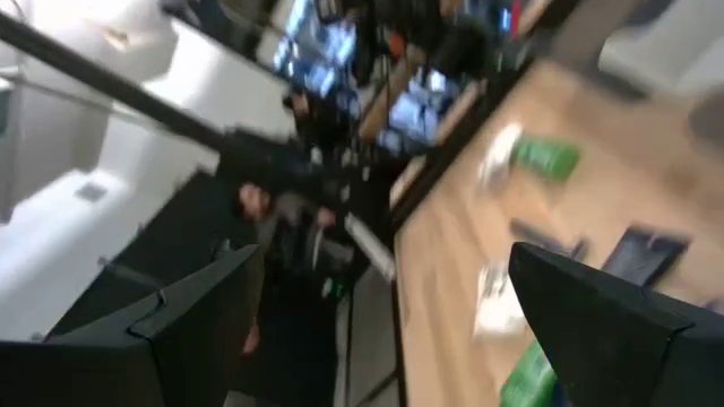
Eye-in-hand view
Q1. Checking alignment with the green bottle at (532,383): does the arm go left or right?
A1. Right.

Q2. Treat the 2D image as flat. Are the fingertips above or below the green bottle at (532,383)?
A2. Above.

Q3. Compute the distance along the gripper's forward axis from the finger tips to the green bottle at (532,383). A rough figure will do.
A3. 13 cm.

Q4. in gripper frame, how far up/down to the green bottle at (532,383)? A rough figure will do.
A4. 18 cm down.

